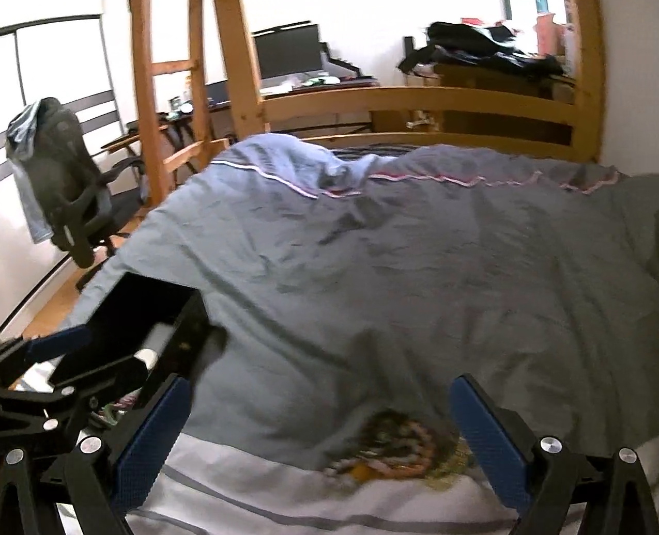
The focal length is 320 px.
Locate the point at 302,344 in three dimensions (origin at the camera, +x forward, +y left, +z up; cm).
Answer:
(31.3, 2.7, -7.7)

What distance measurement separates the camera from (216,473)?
20.9 cm

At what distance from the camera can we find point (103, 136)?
1.956 m

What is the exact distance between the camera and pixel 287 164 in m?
0.643

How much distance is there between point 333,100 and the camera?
0.842 meters

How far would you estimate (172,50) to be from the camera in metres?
1.756

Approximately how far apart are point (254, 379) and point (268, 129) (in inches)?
33.31

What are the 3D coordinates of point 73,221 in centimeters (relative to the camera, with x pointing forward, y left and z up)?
(110.0, 116.1, 23.7)

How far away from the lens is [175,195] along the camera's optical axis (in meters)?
0.542

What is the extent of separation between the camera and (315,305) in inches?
13.93

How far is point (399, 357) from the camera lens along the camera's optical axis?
274mm

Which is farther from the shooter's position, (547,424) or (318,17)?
(318,17)

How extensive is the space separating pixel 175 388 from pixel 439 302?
0.304 meters

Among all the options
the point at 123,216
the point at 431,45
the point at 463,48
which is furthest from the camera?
the point at 123,216

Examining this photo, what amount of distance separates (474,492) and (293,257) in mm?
357

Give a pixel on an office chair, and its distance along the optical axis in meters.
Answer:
[69, 189], 1.088 meters

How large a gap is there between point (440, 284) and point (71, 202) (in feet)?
4.956

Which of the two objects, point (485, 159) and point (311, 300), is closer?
point (311, 300)
